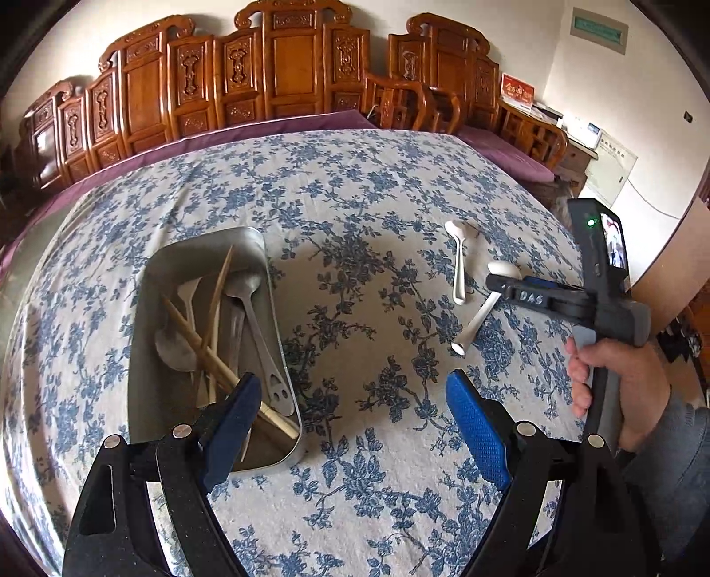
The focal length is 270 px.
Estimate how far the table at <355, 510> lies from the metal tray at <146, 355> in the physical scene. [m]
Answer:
The distance is about 0.198 metres.
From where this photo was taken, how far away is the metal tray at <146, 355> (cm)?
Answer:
Approximately 16.9 centimetres.
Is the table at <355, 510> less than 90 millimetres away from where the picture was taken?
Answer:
nope
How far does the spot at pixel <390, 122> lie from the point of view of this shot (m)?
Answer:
Roughly 0.865 metres from the viewpoint.
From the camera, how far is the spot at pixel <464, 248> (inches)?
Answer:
I'd estimate 13.0 inches.
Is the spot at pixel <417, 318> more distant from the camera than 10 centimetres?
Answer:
yep
